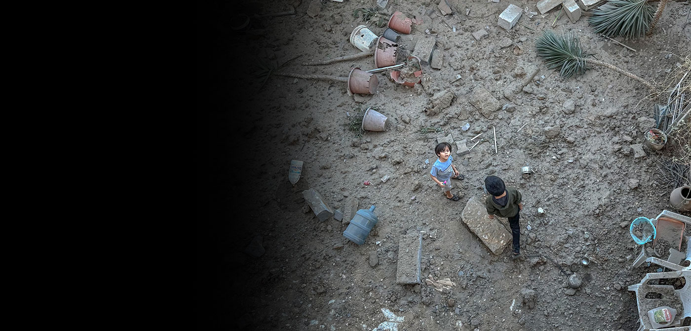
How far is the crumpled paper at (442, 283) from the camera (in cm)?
445.7
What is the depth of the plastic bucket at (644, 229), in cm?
430.1
